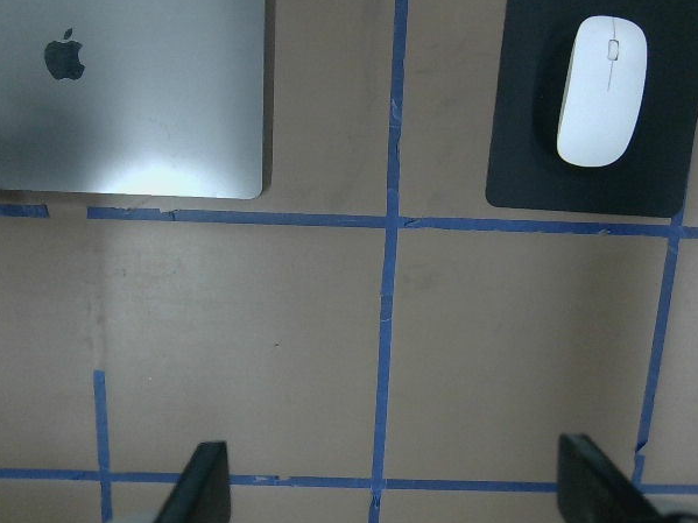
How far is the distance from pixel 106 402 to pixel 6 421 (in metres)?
0.092

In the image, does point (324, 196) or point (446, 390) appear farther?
point (446, 390)

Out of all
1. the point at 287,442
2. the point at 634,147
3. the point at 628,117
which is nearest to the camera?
the point at 628,117

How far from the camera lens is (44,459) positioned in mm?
486

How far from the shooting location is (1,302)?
1.496 ft

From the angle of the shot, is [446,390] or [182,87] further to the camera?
[446,390]

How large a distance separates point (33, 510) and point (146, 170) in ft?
1.096

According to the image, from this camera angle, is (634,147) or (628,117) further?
(634,147)

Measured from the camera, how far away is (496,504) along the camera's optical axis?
1.638 ft

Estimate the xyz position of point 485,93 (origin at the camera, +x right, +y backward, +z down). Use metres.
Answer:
(0.108, -0.423, -0.133)

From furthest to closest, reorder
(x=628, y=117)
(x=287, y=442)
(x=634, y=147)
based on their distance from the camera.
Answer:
(x=287, y=442), (x=634, y=147), (x=628, y=117)

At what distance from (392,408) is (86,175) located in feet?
1.052

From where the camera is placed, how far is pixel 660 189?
0.440m

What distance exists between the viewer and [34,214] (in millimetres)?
441

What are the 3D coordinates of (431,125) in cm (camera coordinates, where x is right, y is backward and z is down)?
(6.6, -42.8, -10.9)

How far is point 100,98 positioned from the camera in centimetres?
41.7

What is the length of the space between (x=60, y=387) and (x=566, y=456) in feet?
1.499

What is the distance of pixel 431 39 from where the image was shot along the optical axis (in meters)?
0.414

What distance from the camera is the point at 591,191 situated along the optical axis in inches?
17.31

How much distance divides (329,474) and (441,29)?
391mm

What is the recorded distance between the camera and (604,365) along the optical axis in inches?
18.56

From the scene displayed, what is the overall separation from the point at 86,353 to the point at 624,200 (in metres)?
0.471

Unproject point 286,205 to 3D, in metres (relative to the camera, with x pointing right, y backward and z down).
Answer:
(-0.051, -0.440, -0.046)
